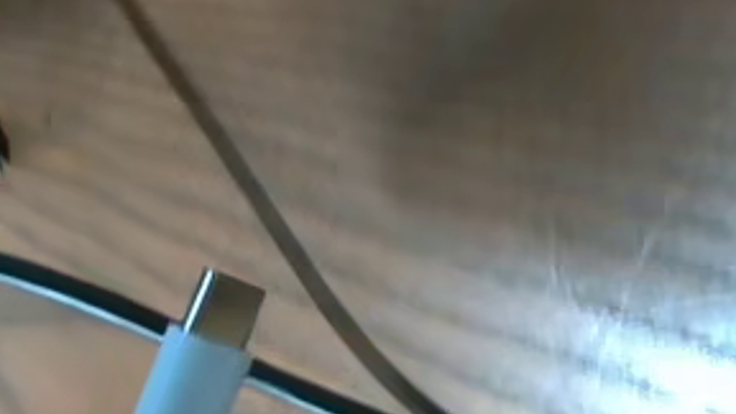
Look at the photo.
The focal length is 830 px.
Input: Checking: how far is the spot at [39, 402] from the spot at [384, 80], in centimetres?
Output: 15.9 cm
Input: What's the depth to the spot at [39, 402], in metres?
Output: 0.222 m
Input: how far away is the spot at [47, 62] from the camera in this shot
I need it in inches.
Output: 6.6 in
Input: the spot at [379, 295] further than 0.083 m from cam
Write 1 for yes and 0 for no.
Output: 1
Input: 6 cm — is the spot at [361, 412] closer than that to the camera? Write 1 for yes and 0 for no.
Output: 0
